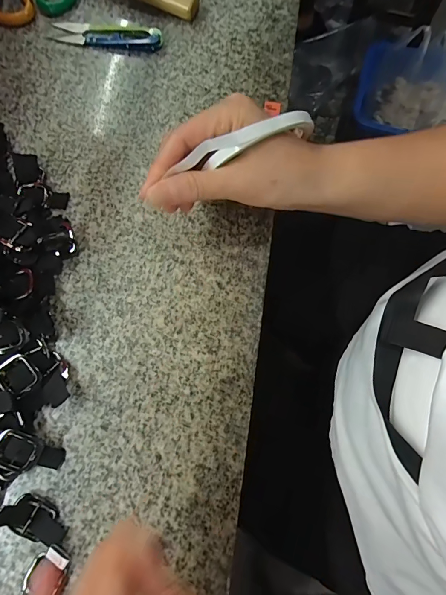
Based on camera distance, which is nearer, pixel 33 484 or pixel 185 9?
pixel 33 484

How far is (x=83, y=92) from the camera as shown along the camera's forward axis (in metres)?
0.34

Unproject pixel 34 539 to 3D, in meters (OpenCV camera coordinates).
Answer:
(-0.132, 0.169, 0.238)

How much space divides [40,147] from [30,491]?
29.4 cm

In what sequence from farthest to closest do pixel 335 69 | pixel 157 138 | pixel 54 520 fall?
1. pixel 335 69
2. pixel 157 138
3. pixel 54 520

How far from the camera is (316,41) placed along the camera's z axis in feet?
3.38

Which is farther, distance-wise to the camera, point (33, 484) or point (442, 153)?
point (442, 153)

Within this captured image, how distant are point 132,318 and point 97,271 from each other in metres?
0.05

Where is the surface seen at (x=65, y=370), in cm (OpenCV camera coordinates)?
(-12.2, 5.7, 26.4)

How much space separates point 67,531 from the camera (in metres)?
0.24

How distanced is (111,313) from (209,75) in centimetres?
25.4

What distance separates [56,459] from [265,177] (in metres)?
0.25

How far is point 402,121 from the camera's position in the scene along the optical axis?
1032mm

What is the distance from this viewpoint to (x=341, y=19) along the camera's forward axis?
1.31 m

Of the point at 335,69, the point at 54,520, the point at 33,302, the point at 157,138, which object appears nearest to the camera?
the point at 54,520

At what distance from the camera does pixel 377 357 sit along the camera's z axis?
281 millimetres

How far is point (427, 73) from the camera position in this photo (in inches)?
41.49

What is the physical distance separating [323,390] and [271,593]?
539 mm

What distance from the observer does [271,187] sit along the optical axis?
23.1 cm

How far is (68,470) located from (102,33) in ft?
1.35

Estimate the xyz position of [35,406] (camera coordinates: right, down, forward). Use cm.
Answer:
(-14.2, 8.2, 25.7)

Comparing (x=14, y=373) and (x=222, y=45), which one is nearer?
(x=14, y=373)

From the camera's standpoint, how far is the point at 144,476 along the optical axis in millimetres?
249
